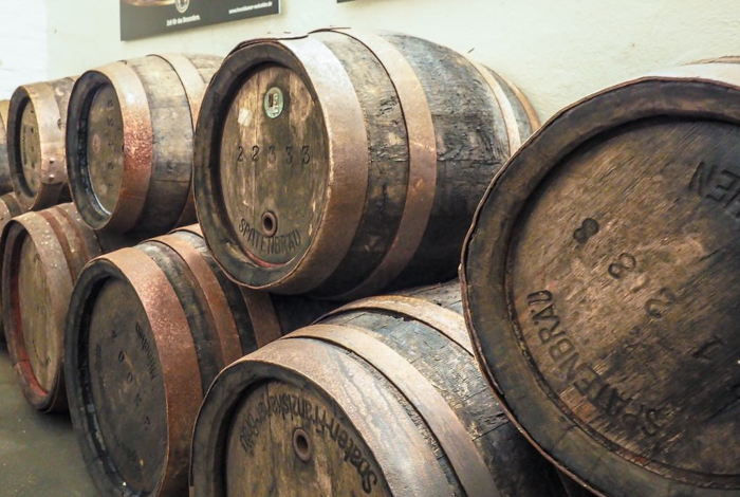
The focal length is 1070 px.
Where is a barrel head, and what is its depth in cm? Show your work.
Position in the image: (125, 388)
Opposite edges: (110, 278), (140, 490)
Size in the image = √((140 − 110)² + (490 − 278)²) = 214 px
Physical size ≈ 54.1 cm
Distance = focal length × physical size ÷ size in the image = 1070 × 54.1 ÷ 214 = 270.5 cm
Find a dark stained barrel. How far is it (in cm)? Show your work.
Position in the image: (350, 160)
Opposite edges: (198, 198), (534, 115)
Size in the image = √((534 − 198)² + (198 − 115)²) = 346 px
Physical size ≈ 74.5 cm
Distance = focal length × physical size ÷ size in the image = 1070 × 74.5 ÷ 346 = 230.4 cm
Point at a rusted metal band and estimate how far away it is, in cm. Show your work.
Position in the image: (415, 163)
Opposite edges: (390, 281), (403, 55)
Size in the image = √((403 − 390)² + (281 − 55)²) = 226 px
Physical size ≈ 48.1 cm
Distance = focal length × physical size ÷ size in the image = 1070 × 48.1 ÷ 226 = 227.7 cm
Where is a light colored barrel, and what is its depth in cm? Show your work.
Position in the image: (136, 141)
Opposite edges: (115, 229), (155, 56)
Size in the image = √((155 − 115)² + (229 − 56)²) = 178 px
Physical size ≈ 49.9 cm
Distance = focal length × physical size ÷ size in the image = 1070 × 49.9 ÷ 178 = 300.0 cm
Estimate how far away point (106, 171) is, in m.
3.091
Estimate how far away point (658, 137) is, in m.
1.686
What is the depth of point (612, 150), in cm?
173.2
